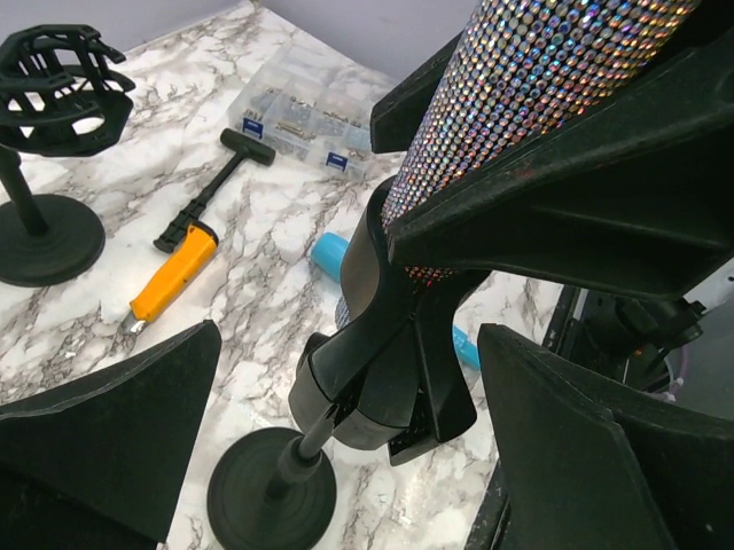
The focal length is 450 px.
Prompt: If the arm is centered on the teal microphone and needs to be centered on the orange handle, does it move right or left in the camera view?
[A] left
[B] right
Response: [A] left

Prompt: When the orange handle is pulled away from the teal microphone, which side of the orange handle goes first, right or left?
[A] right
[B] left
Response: [B] left

